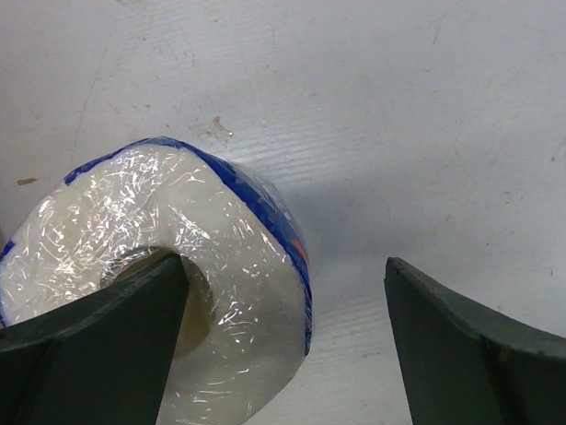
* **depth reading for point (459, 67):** 23.0 centimetres.
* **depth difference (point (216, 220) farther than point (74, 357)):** 5.6 centimetres.
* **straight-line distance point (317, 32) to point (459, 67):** 8.6 centimetres.
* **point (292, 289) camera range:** 13.0 centimetres.
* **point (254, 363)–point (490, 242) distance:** 17.2 centimetres.
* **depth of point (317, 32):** 23.5 centimetres.
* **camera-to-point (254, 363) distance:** 13.4 centimetres.
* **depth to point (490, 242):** 23.5 centimetres.
